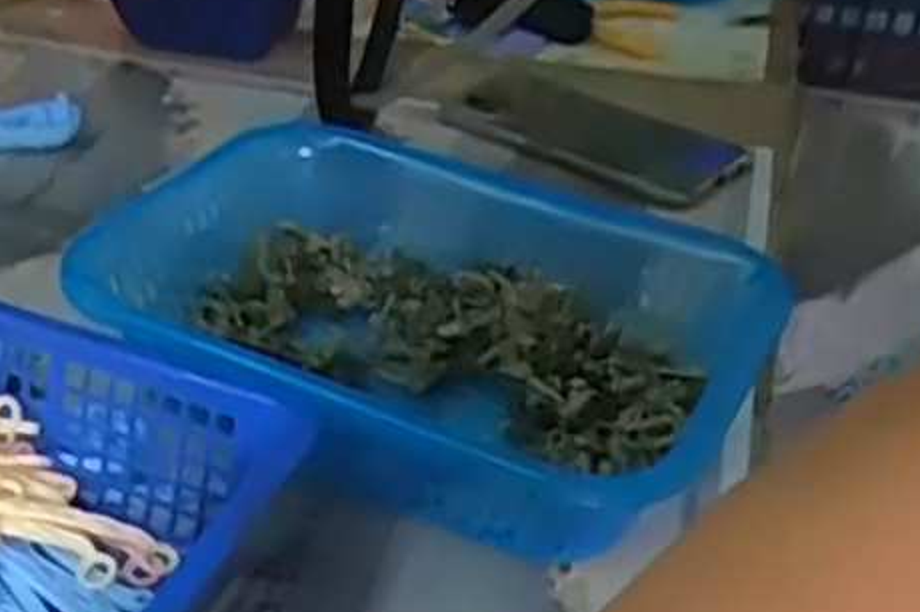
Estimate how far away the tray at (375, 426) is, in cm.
53.0
